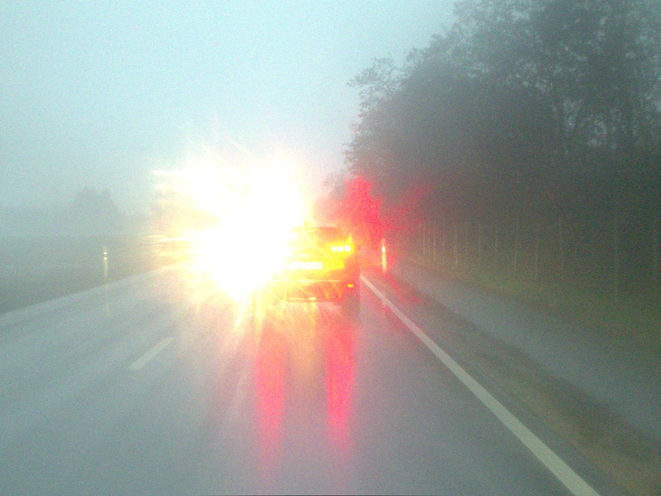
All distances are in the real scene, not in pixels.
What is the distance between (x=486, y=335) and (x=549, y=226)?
71.3 ft

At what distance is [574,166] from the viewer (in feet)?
138

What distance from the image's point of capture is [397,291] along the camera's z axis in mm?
21817

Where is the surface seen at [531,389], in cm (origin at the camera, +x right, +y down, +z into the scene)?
(199, 139, 1403)

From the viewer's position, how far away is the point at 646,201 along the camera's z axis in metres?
32.4

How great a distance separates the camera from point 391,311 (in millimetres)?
21896

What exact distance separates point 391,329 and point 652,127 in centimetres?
1888

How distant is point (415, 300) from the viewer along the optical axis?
71.6 feet

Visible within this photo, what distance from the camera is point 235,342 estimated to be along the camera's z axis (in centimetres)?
2166

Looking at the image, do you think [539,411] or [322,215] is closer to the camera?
[539,411]

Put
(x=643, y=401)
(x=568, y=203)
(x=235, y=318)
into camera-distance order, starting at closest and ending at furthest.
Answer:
(x=643, y=401) < (x=235, y=318) < (x=568, y=203)

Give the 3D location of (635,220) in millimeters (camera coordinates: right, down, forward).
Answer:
(7438, -665, 34649)

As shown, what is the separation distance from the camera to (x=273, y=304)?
2174 centimetres

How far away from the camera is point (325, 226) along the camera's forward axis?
21.8 meters

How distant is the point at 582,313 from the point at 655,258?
6442 mm

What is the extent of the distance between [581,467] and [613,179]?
32919 millimetres

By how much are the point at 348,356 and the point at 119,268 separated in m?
23.0

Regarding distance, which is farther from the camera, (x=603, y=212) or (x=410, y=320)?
(x=603, y=212)

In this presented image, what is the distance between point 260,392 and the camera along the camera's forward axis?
852 inches

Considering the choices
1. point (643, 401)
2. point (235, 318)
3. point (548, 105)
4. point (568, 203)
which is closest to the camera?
point (643, 401)

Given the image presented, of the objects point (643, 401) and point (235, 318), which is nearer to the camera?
point (643, 401)

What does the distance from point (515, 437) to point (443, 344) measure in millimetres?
7182

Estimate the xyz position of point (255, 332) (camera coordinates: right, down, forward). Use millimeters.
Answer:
(-1148, 1295, 21847)
